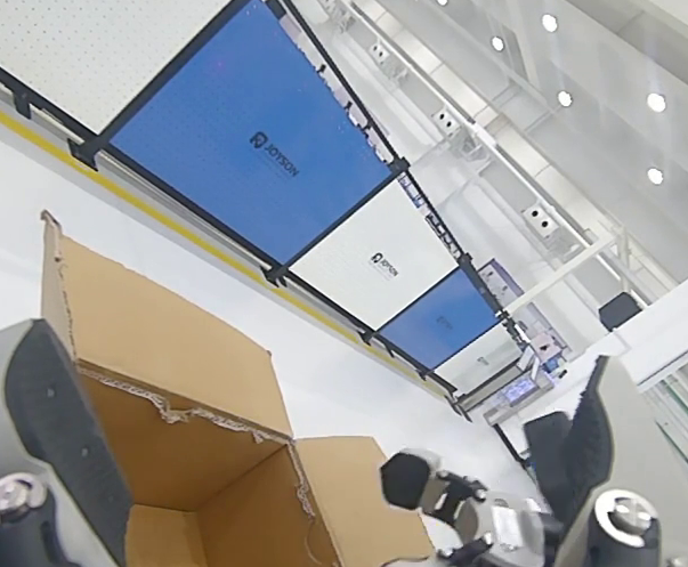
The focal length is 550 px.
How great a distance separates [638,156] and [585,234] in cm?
141.4

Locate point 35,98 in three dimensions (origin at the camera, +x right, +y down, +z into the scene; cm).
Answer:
(-121.8, -73.4, 215.6)

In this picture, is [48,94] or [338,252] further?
[338,252]

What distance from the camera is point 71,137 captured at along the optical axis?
2.373m

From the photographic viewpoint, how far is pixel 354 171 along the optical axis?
10.429 ft

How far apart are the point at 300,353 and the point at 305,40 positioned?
1600mm

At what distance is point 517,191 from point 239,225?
6.622m

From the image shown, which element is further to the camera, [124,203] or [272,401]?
[124,203]

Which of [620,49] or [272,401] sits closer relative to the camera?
[272,401]

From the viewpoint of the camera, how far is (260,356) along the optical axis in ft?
2.101

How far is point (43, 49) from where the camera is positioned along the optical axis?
2.068m

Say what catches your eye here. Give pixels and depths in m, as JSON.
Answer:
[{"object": "box", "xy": [224, 521], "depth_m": 0.594}]

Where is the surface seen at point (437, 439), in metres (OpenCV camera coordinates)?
(0.774, 1.282, 4.402)

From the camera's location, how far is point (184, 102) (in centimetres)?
246.5

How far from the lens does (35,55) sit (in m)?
2.063

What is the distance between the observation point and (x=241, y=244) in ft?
10.478

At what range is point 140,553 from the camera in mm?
517

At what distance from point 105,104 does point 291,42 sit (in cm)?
84.8
